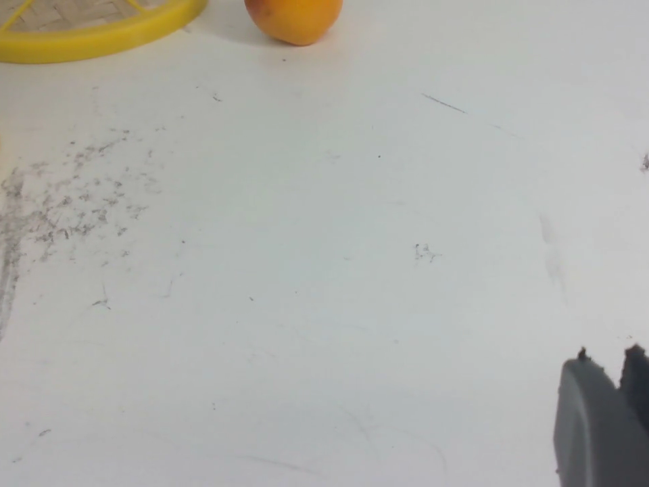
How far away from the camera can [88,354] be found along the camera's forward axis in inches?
11.19

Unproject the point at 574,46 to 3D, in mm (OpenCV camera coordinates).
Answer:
(190, -150, 458)

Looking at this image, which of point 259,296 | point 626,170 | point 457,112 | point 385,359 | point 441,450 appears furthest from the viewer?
point 457,112

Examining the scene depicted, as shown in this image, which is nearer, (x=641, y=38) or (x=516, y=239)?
(x=516, y=239)

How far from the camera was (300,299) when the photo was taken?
0.970 feet

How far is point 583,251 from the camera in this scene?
0.984ft

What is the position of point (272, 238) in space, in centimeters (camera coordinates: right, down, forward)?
(-2.8, -0.3, 33.1)

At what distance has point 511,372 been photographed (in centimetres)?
25.3

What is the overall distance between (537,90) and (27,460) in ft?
1.201

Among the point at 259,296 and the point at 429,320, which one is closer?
the point at 429,320

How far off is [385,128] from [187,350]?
199 millimetres

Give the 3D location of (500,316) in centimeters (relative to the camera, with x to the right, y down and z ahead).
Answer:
(8.0, 3.4, 27.5)

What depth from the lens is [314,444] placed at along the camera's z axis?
0.781 feet

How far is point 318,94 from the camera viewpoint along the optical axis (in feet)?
1.448

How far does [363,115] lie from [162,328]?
0.204 m

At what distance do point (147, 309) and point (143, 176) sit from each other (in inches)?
4.48

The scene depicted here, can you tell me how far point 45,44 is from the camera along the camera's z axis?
19.82 inches

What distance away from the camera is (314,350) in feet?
0.894

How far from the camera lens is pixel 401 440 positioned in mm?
235

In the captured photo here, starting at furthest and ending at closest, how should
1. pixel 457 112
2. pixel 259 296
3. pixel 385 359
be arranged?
pixel 457 112 → pixel 259 296 → pixel 385 359

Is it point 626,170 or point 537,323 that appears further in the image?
point 626,170

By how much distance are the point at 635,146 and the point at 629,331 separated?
5.86 inches

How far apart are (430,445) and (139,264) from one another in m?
0.178
